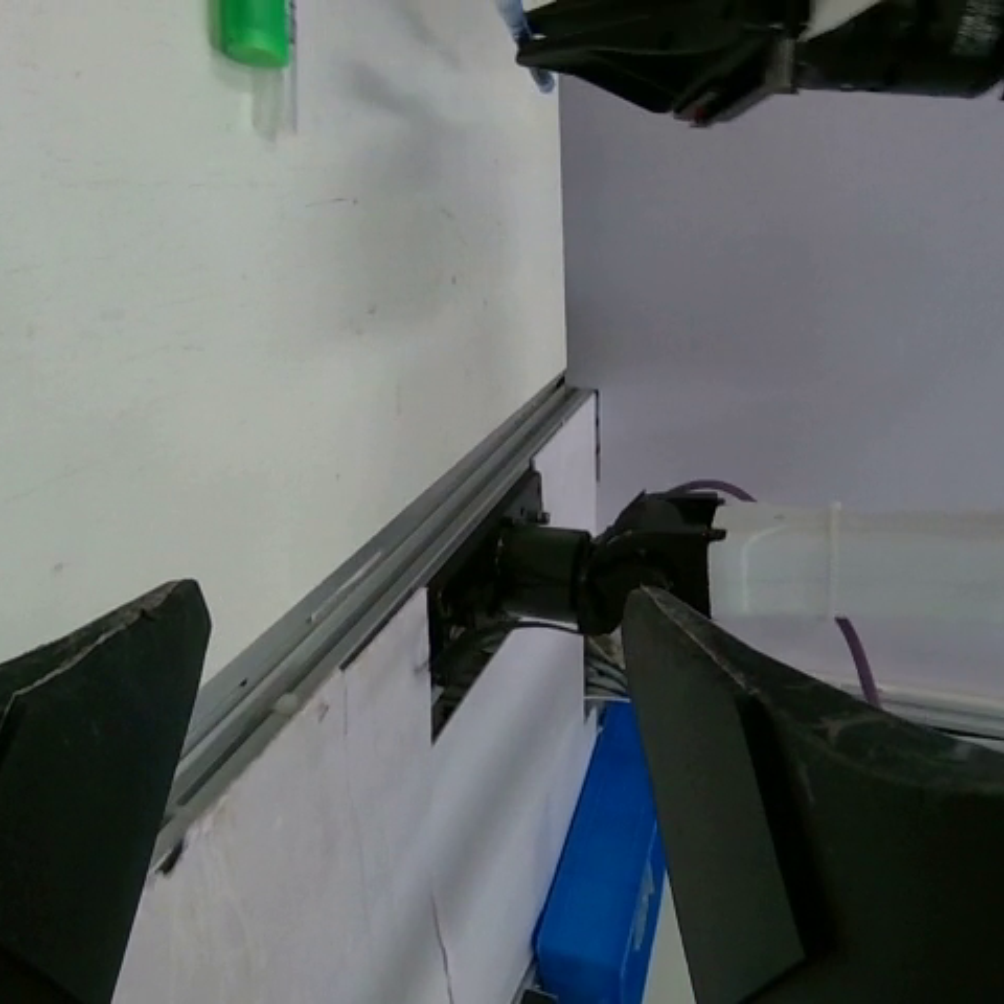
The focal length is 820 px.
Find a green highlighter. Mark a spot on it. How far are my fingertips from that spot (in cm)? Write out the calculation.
Where the fingertips would meet: at (410, 602), depth ≈ 14.9 cm
Green highlighter: at (254, 42), depth ≈ 26.8 cm
Forward = object depth − fingertip depth = 26.8 − 14.9 = 11.9 cm
Right of the fingertips ≈ -5.6 cm
Down from the fingertips ≈ -17.1 cm
Distance = √(forward² + right² + down²) = √(11.9² + (-5.6)² + (-17.1)²) = 21.6 cm
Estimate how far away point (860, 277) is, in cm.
66.0
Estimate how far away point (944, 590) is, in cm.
42.8
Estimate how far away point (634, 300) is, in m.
0.732
